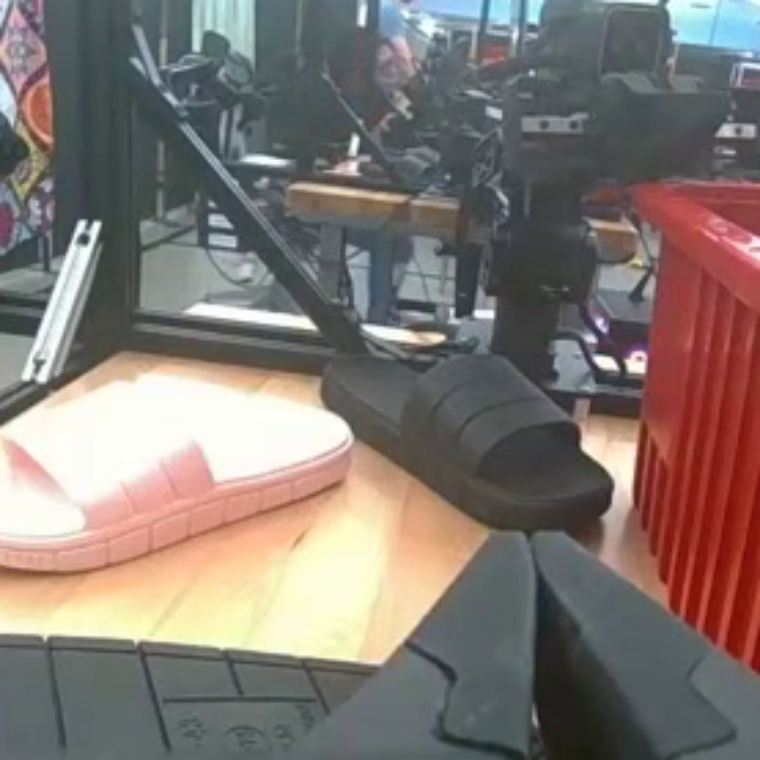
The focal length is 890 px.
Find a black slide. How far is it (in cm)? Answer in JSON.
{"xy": [465, 423], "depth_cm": 56.0}
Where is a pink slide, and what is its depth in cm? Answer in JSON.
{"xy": [174, 454], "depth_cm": 47.4}
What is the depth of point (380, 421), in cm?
62.4
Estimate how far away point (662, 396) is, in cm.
50.1
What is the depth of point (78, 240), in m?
0.738
